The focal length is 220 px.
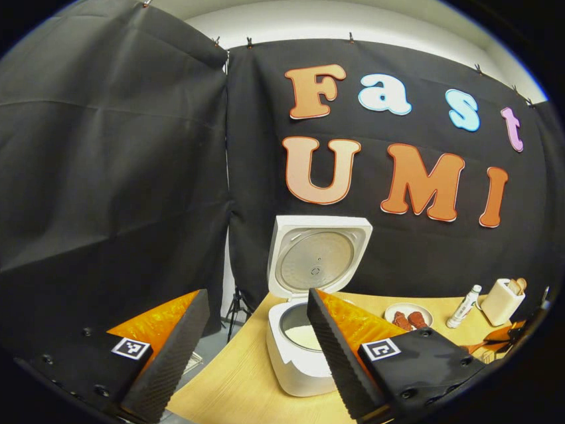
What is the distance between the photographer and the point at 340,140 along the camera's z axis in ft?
2.597

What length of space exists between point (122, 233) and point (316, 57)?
113.6 centimetres

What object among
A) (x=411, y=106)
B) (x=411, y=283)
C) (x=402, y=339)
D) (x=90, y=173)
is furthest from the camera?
(x=411, y=283)

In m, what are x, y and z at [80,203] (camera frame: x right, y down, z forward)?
(-0.503, -0.021, 0.352)

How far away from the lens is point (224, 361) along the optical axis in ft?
1.286

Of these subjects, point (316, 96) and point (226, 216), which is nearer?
point (316, 96)

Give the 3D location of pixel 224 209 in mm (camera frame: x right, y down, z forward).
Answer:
(-282, -16, 1009)

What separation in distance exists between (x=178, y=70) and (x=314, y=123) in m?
0.627

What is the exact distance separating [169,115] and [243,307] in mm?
1290

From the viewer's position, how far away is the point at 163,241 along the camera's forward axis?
2.131 feet

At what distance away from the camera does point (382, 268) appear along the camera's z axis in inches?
32.14

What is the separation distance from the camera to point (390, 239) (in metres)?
0.789

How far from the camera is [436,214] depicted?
705 mm

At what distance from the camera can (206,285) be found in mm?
919

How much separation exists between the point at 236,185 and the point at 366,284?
80.9 centimetres

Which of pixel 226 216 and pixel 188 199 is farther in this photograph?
pixel 226 216

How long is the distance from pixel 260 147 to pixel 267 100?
0.907 ft

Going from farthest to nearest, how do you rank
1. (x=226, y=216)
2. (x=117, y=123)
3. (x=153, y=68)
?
(x=226, y=216) → (x=153, y=68) → (x=117, y=123)

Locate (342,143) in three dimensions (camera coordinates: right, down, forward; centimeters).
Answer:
(24.8, -30.6, 79.0)

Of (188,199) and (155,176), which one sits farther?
(188,199)

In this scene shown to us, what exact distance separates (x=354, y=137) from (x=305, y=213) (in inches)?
16.41

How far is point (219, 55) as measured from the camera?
809mm

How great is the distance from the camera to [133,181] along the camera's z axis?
0.511 metres
